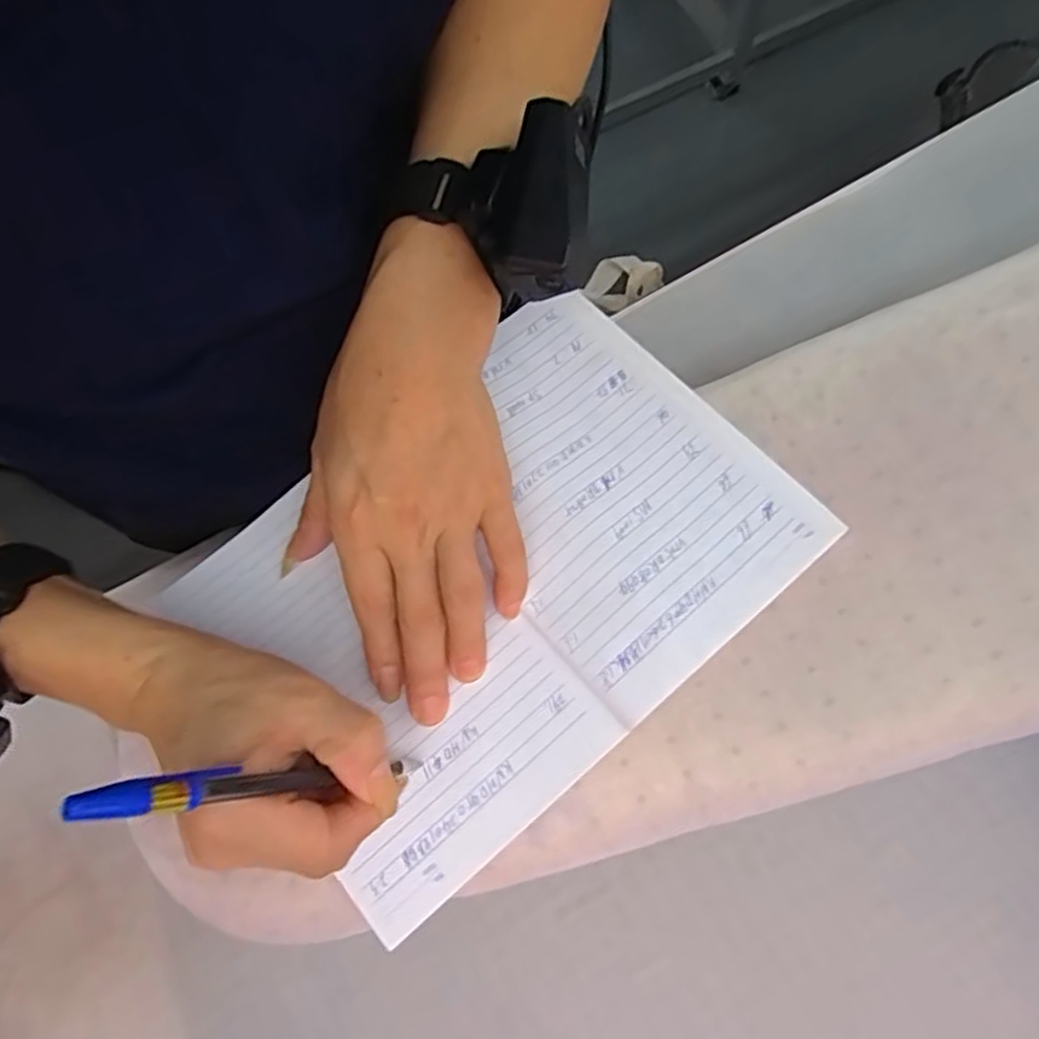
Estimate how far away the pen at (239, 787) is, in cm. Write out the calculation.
Edges: (61, 801), (414, 770)
True span across the view: about 13.4 cm
Span in the image = sqrt((414 - 61)^2 + (801 - 770)^2) = 354 px
Focal length: about 720 px
Depth = focal length * true span / span in the image = 720 * 13.4 / 354 = 27.3 cm
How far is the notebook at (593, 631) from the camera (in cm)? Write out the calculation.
Edges: (337, 882), (792, 476)
True span across the view: about 30.5 cm
Span in the image = sqrt((792 - 337)^2 + (882 - 476)^2) = 610 px
Depth = focal length * true span / span in the image = 720 * 30.5 / 610 = 36.0 cm
